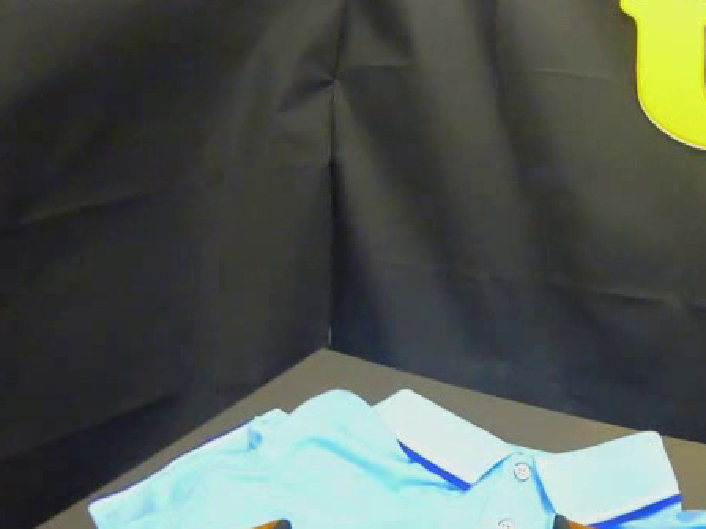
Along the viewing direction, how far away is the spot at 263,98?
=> The depth is 76.2cm.
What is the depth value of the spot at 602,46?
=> Looks like 66.1cm.
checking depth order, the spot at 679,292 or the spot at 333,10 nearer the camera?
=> The spot at 679,292, I think.
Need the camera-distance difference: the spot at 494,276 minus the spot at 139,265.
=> 11.3cm more distance.
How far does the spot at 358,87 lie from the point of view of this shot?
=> I'd say 81.5cm.
